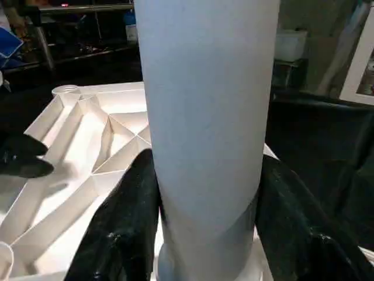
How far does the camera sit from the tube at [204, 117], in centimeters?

approx. 5.4 cm

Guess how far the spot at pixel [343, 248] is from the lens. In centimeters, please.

approx. 4.7 cm

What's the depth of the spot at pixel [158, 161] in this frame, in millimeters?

approx. 66 mm

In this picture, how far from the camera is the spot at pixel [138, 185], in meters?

approx. 0.063 m

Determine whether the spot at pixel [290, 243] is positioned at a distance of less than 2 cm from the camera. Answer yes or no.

no

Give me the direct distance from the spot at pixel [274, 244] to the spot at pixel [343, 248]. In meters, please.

approx. 0.021 m

